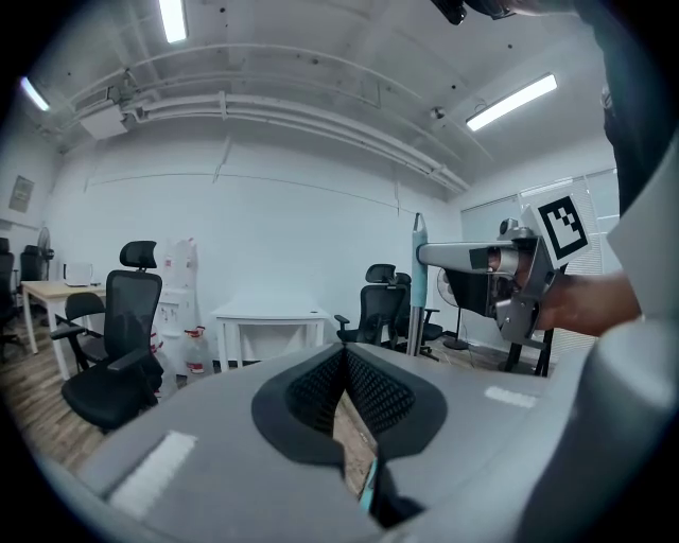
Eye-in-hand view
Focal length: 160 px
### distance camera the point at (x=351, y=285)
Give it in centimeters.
186.8 centimeters

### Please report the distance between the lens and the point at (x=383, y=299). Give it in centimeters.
134.7 centimeters

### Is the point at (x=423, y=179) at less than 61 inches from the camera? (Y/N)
N

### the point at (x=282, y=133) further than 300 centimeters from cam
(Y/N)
N

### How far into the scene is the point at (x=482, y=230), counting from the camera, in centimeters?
203.8 centimeters

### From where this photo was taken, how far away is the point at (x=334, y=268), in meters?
1.798 meters

